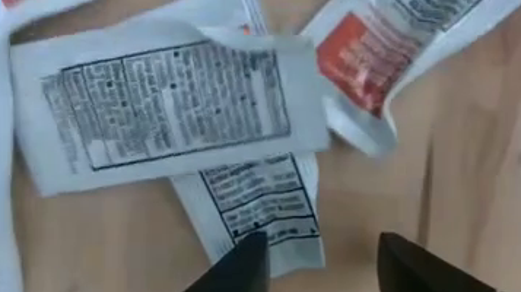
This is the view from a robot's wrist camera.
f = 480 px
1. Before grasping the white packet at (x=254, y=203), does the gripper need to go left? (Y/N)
Y.
